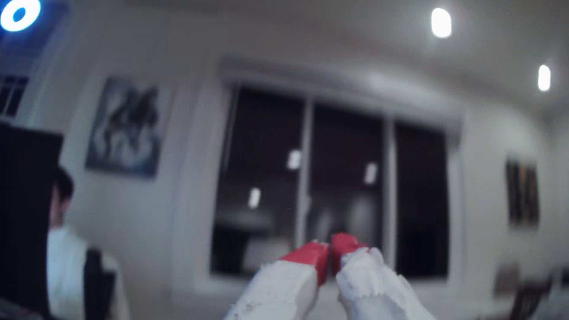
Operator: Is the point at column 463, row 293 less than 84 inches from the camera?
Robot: yep
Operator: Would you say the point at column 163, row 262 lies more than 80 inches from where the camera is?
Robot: nope
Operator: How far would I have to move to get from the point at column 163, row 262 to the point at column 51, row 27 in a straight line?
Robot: 42.7 inches
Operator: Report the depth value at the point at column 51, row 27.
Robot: 41.5 inches
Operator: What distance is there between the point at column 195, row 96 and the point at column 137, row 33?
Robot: 15.0 inches
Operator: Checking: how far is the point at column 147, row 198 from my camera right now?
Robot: 43.8 inches
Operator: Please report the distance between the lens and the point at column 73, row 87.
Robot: 42.2 inches
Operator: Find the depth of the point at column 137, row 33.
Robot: 47.6 inches
